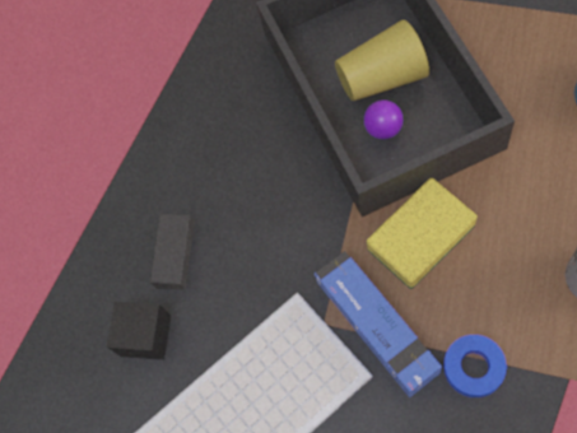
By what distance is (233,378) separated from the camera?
0.94m

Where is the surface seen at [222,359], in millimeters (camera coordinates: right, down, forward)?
(-76, 165, 958)

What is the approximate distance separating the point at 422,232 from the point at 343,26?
1.063 feet

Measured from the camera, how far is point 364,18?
43.76 inches

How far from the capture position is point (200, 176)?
3.485ft

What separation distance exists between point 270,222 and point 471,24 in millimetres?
377

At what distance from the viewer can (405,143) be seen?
103.7 cm

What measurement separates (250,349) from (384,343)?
0.16 m

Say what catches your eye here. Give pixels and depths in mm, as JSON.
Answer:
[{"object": "cup", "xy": [384, 63], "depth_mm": 1006}, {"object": "keyboard", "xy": [233, 418], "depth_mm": 929}]

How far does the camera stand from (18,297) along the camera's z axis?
73.32 inches

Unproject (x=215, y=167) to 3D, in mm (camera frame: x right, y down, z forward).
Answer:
(-93, -63, 1064)

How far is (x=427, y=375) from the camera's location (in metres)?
0.89

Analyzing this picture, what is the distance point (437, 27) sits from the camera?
3.388 feet

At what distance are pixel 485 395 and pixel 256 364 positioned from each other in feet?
0.84

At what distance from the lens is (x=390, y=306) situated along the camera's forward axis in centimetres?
92.6
